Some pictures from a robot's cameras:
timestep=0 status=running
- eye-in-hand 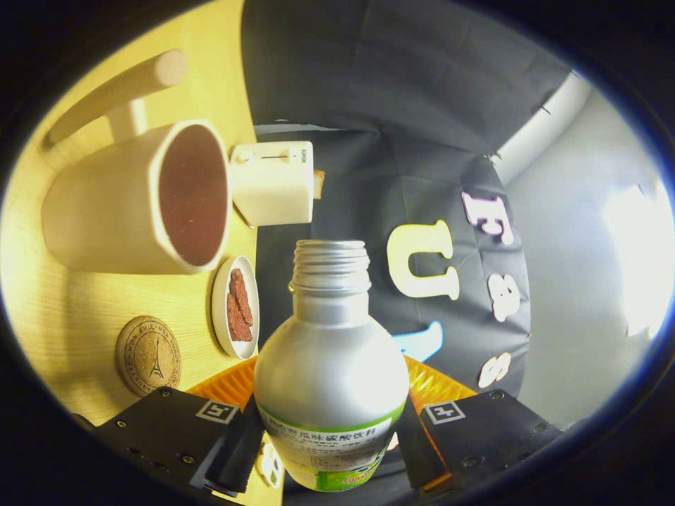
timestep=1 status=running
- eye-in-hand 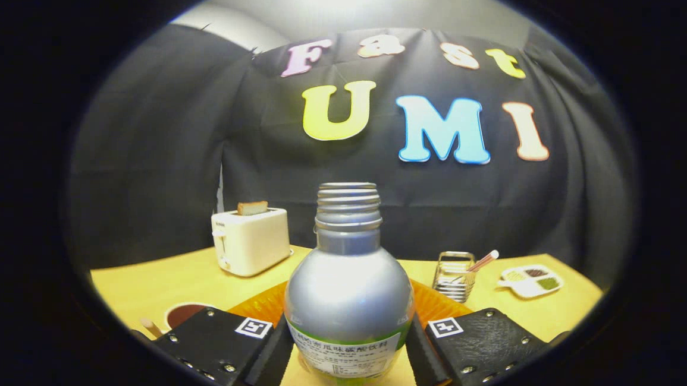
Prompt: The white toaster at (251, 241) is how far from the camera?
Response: Roughly 39.3 cm from the viewpoint.

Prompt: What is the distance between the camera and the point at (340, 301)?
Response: Looks like 6.5 cm.

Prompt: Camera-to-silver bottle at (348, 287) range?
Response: It's roughly 6.9 cm from the lens.

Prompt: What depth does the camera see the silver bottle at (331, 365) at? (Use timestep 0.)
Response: It's 6.9 cm away.

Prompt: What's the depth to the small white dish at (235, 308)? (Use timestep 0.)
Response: The small white dish at (235, 308) sits about 31.4 cm away.

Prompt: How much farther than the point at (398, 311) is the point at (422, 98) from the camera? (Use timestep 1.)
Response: by 53.3 cm

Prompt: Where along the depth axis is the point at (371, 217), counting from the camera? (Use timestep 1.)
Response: Estimated at 8.1 cm.

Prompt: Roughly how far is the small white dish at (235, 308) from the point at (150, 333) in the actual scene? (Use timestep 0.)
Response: That's roughly 18.8 cm.

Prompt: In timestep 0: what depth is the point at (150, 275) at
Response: 15.1 cm, roughly.

